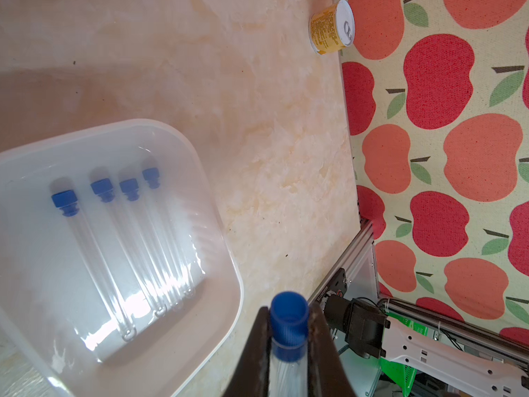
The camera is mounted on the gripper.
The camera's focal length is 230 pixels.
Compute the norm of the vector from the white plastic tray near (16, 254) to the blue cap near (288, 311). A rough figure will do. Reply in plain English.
Close to 25 cm.
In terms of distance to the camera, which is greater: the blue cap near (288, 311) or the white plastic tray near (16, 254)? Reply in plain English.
The white plastic tray is further.
